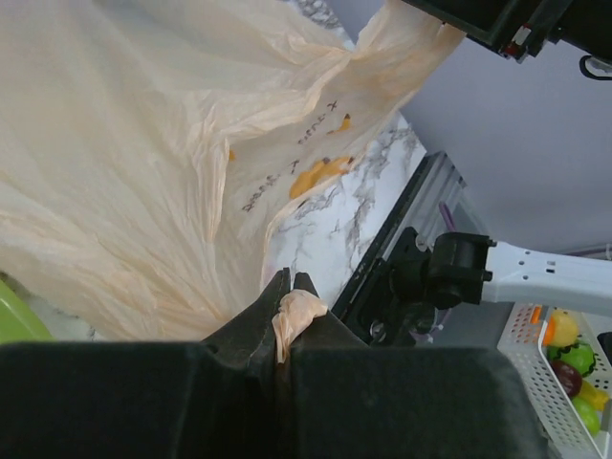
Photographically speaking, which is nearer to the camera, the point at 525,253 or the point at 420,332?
the point at 525,253

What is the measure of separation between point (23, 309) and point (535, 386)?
79.4 cm

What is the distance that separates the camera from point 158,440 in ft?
0.094

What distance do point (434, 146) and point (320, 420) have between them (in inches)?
29.77

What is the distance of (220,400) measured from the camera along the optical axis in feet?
0.148

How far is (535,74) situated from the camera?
0.551 m

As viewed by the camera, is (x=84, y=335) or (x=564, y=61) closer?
(x=84, y=335)

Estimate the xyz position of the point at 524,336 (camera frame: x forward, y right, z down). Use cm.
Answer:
(67.9, 39.5, 18.7)

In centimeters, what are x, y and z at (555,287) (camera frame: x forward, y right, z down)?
(40.6, 27.0, 5.8)

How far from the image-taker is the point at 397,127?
65.9 centimetres

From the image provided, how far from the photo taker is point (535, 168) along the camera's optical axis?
647mm

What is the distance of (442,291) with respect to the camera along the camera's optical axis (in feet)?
1.502

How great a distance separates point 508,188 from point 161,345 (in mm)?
781

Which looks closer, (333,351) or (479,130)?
(333,351)

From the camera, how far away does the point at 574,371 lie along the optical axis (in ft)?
2.363

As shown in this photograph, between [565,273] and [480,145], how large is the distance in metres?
0.336

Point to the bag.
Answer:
[143, 163]

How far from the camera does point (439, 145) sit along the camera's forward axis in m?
0.716
